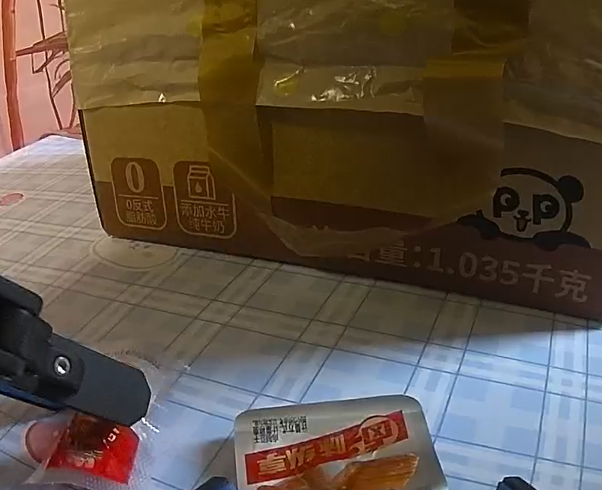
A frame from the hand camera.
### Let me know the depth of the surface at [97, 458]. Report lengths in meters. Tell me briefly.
0.173 meters, roughly.

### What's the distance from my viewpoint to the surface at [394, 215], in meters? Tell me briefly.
Close to 0.242 meters.

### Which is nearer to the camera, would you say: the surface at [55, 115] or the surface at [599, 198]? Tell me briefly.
That's the surface at [599, 198].

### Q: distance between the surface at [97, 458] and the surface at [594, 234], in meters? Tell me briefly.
The distance is about 0.208 meters.

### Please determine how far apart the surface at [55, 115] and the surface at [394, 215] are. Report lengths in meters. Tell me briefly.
It's about 0.548 meters.

